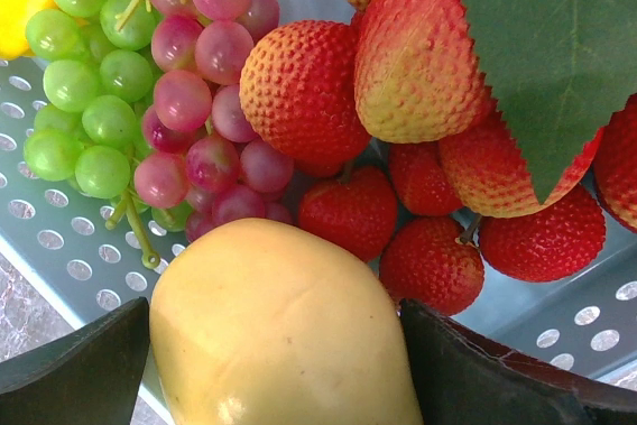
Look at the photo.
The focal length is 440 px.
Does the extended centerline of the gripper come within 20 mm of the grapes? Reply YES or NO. NO
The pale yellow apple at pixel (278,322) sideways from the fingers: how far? right: 2 mm
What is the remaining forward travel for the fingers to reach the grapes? 57 mm
